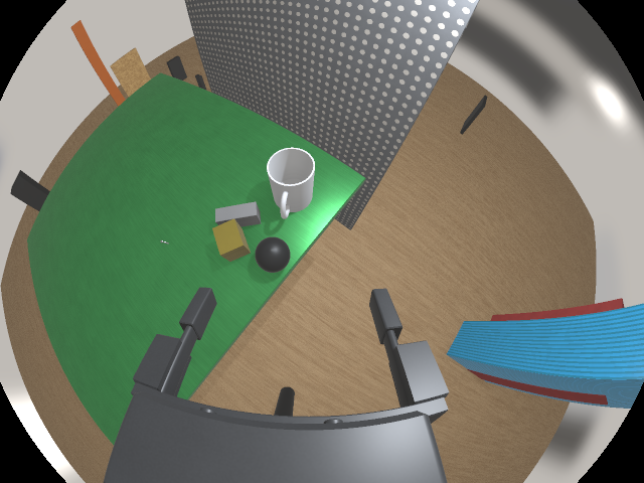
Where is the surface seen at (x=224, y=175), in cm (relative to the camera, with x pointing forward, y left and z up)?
(47.8, 23.5, 16.0)

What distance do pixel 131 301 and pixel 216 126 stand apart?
52.5 centimetres

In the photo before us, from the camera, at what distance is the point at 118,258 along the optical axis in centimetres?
39.2

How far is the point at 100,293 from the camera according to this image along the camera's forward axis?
35.8 centimetres

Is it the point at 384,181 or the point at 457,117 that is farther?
the point at 457,117

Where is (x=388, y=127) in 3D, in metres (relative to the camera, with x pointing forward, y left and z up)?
(0.602, -0.211, 0.360)

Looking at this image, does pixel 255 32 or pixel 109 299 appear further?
pixel 255 32

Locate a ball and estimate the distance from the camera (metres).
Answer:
(272, 255), 0.367 metres

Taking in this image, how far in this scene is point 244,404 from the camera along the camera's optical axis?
3.438ft

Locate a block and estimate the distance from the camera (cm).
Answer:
(230,240), 37.5 cm

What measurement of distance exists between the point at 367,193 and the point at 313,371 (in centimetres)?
105.4

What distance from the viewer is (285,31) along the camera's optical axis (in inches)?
18.31

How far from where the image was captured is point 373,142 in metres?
0.70

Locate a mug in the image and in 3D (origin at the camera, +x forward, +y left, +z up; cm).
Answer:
(291, 172), at (45.9, 6.7, 15.1)

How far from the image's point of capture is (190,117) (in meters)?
0.53

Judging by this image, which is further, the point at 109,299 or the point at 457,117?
the point at 457,117

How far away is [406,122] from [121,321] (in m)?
0.94

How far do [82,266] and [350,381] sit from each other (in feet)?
4.70

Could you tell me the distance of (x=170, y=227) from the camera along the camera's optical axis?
42.9 centimetres

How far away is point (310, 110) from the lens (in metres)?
0.75
